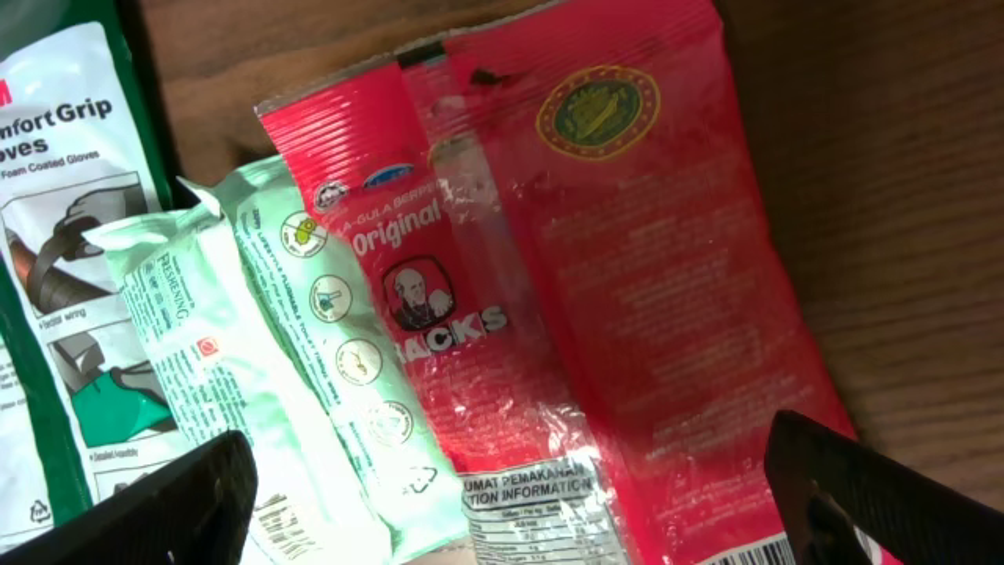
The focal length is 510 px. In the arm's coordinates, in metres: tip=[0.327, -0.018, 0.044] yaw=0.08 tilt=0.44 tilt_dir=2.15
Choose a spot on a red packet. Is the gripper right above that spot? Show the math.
Red packet: at (518, 159)
Spot straight below the gripper: (521, 423)
Offset right in the image: about -0.001 m
Offset up in the image: about 0.061 m
Image right, in the arm's axes = (cos(yaw), sin(yaw)) = (cos(0.08), sin(0.08)) = (0.997, 0.080)
Image up, in the arm's axes = (-sin(yaw), cos(yaw)) = (-0.080, 0.997)
Move = offset right * image right + offset up * image up = -0.001 * (0.997, 0.080) + 0.061 * (-0.080, 0.997) = (-0.006, 0.061) m
Target = tip + move = (0.327, -0.018) + (-0.006, 0.061) = (0.321, 0.043) m
Length of the move = sqrt((-0.006)^2 + 0.061^2) = 0.061 m
Lined up (within 0.02 m)? 0.061 >= 0.02, so no
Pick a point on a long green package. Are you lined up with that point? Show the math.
Long green package: at (236, 386)
Spot straight below the gripper: (521, 423)
Offset right in the image: about -0.084 m
Offset up in the image: about 0.002 m
Image right, in the arm's axes = (cos(yaw), sin(yaw)) = (cos(0.08), sin(0.08)) = (0.997, 0.080)
Image up, in the arm's axes = (-sin(yaw), cos(yaw)) = (-0.080, 0.997)
Move = offset right * image right + offset up * image up = -0.084 * (0.997, 0.080) + 0.002 * (-0.080, 0.997) = (-0.084, -0.005) m
Target = tip + move = (0.327, -0.018) + (-0.084, -0.005) = (0.243, -0.023) m
Length of the move = sqrt((-0.084)^2 + (-0.005)^2) = 0.084 m
Lined up (within 0.02 m)? 0.084 >= 0.02, so no
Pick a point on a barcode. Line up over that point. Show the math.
Barcode: at (291, 540)
Spot straight below the gripper: (521, 423)
Offset right in the image: about -0.071 m
Offset up in the image: about -0.044 m
Image right, in the arm's axes = (cos(yaw), sin(yaw)) = (cos(0.08), sin(0.08)) = (0.997, 0.080)
Image up, in the arm's axes = (-sin(yaw), cos(yaw)) = (-0.080, 0.997)
Move = offset right * image right + offset up * image up = -0.071 * (0.997, 0.080) + (-0.044) * (-0.080, 0.997) = (-0.067, -0.050) m
Target = tip + move = (0.327, -0.018) + (-0.067, -0.050) = (0.260, -0.068) m
Length of the move = sqrt((-0.067)^2 + (-0.050)^2) = 0.084 m
Lined up already (within 0.02 m)? 0.084 >= 0.02, so no
